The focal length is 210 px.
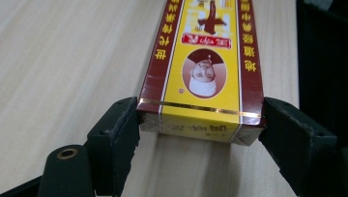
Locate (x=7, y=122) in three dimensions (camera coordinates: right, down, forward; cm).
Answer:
(-10.4, 1.5, 13.4)

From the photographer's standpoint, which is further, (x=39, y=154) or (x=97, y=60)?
(x=97, y=60)

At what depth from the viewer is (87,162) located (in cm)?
6.2

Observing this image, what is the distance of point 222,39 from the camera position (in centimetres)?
10.7

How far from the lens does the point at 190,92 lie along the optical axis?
9.2 cm

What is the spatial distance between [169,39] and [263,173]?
9.4cm

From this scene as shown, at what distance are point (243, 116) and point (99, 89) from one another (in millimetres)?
100

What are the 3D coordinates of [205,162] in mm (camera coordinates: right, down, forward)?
(19, 38, 125)

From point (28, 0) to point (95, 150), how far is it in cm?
17.9

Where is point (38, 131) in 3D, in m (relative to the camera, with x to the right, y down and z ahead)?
(-0.084, 0.021, 0.132)

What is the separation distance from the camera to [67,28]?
0.168 meters

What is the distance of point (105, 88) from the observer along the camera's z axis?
14.6 centimetres

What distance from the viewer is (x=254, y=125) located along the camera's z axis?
0.086 m

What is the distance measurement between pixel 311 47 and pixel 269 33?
0.378 feet

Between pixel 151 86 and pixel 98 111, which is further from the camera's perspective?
pixel 98 111

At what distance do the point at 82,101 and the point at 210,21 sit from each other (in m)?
0.096

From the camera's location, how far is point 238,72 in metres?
0.095

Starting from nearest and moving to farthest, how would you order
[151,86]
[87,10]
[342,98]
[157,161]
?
[151,86] → [157,161] → [87,10] → [342,98]

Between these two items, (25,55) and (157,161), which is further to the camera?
(25,55)

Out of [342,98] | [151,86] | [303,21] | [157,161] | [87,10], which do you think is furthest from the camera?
[303,21]

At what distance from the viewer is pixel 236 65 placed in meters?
0.097

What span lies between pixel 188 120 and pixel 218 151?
4.9 centimetres

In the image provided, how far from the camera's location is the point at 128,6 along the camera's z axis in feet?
0.589
